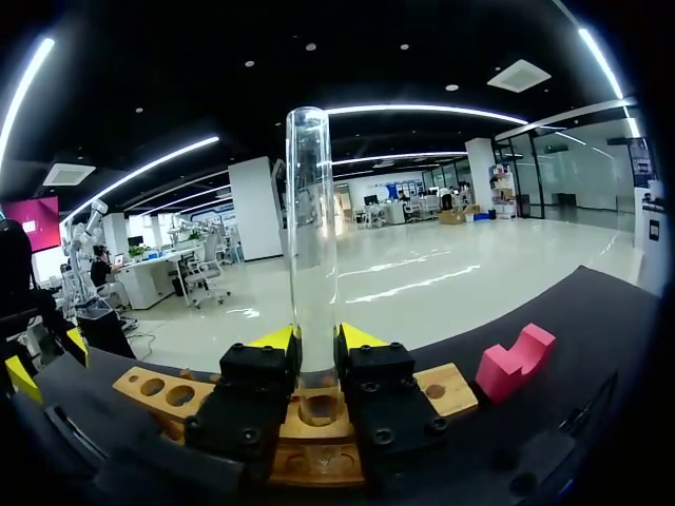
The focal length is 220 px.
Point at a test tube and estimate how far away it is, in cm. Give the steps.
Position in the image: (310, 206)
Endpoints: (290, 267), (335, 265)
Size in the image = sqrt((335 - 290)**2 + (267 - 265)**2) = 45 px
Physical size ~ 2.1 cm
Depth = focal length * physical size / size in the image = 220 * 2.1 / 45 = 10.3 cm
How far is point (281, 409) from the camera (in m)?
0.06
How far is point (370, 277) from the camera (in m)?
2.85
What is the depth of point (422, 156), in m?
5.15
